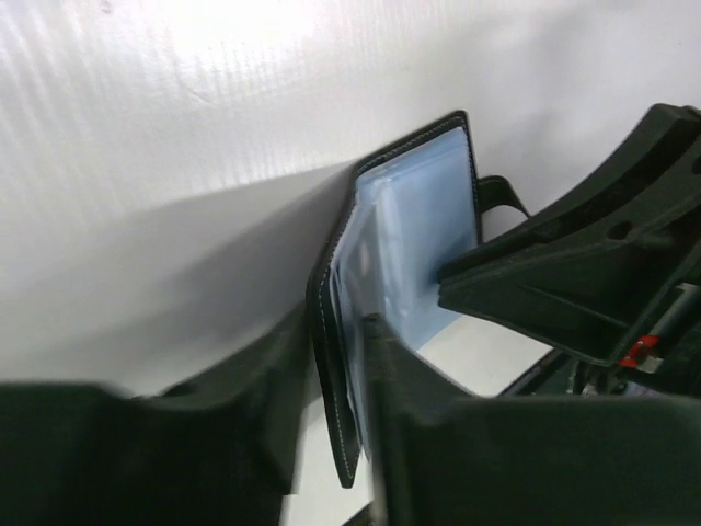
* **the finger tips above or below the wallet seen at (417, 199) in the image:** Below.
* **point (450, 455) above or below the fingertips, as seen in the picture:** Below.
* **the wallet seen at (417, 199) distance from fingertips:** 7.5cm.
